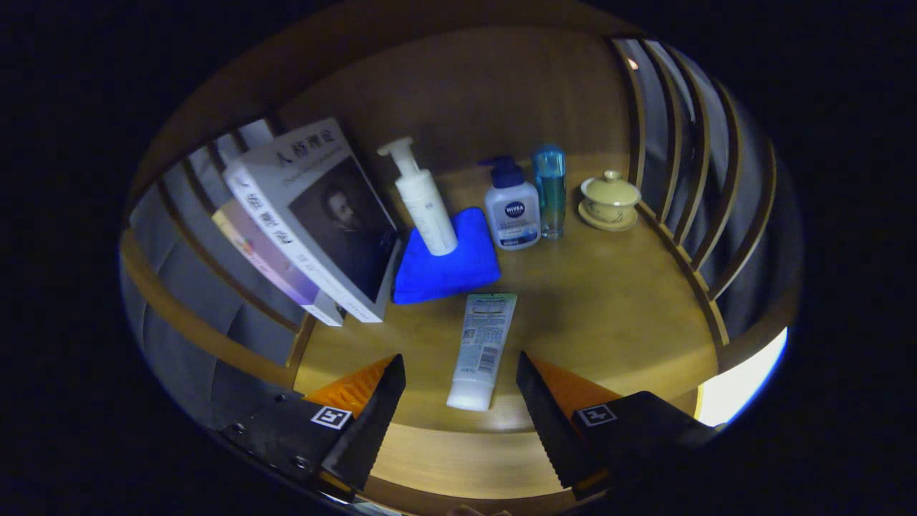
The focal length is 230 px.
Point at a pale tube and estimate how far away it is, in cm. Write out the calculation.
Position in the image: (481, 349)
Endpoints: (459, 346), (502, 354)
Apparent size = √((502 − 459)² + (354 − 346)²) = 44 px
Physical size ≈ 3.9 cm
Depth = focal length × physical size / apparent size = 230 × 3.9 / 44 = 20.4 cm
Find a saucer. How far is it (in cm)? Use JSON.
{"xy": [610, 226], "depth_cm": 26.4}
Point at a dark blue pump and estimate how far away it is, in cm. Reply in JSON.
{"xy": [511, 209], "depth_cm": 24.7}
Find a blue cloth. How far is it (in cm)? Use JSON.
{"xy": [445, 259], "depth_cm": 29.5}
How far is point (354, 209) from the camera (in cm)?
25.1
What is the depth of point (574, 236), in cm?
29.5
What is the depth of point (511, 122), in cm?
24.9
